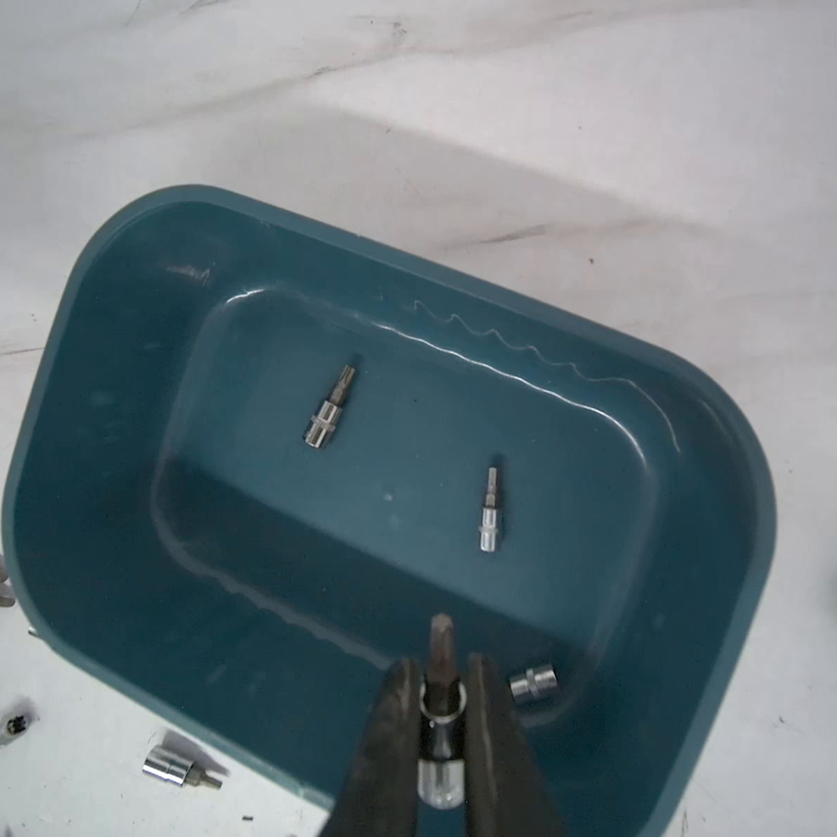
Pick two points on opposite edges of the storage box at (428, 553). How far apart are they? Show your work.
Physical size ≈ 24.9 cm
Edge pixels: (27, 408), (735, 664)
Size in pixels = √((735 − 27)² + (664 − 408)²) = 753 px
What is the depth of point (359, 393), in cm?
21.7
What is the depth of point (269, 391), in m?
0.223
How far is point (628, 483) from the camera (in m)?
0.199
